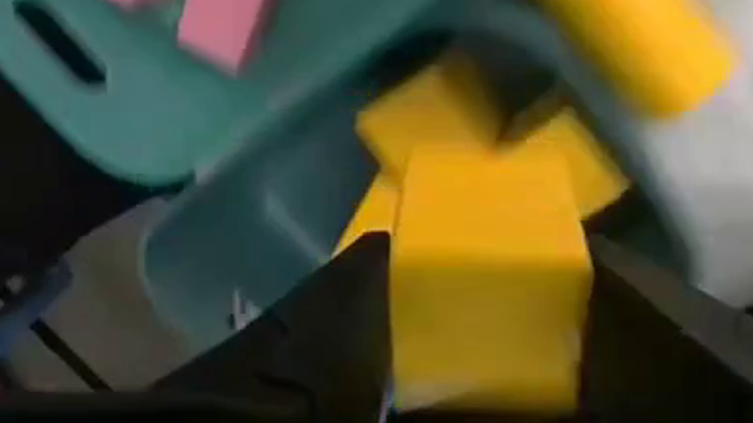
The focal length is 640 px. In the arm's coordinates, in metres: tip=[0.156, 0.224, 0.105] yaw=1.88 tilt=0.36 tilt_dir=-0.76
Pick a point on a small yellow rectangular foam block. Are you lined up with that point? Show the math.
Small yellow rectangular foam block: at (480, 268)
Spot straight below the gripper: (494, 261)
Offset right in the image ≈ 0.001 m
Offset up in the image ≈ 0.013 m
Image right, in the arm's axes = (cos(yaw), sin(yaw)) = (cos(1.88), sin(1.88)) = (-0.304, 0.953)
Image up, in the arm's axes = (-sin(yaw), cos(yaw)) = (-0.953, -0.304)
Move = offset right × image right + offset up × image up = 0.001 × (-0.304, 0.953) + 0.013 × (-0.953, -0.304) = (-0.013, -0.003) m
Target = tip + move = (0.156, 0.224) + (-0.013, -0.003) = (0.143, 0.221) m
Length of the move = √((-0.013)² + (-0.003)²) = 0.013 m
Lined up (within 0.02 m)? 0.013 < 0.02, so yes
